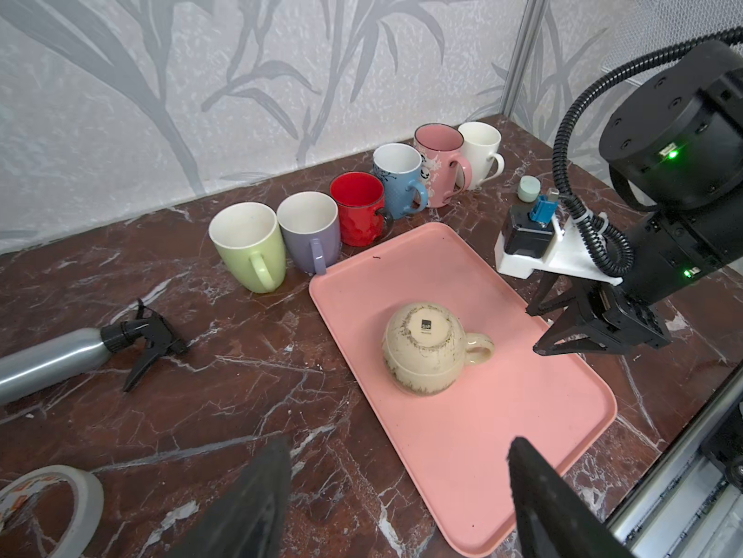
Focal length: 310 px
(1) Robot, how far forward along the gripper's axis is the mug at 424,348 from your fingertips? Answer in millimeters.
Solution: 203 mm.
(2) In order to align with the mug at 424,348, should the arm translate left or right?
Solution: Right.
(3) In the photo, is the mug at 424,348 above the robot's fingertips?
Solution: Yes.
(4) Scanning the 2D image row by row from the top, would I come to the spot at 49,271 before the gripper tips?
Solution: Yes.
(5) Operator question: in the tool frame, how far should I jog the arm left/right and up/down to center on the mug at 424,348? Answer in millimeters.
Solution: 26 mm right, then 122 mm down.
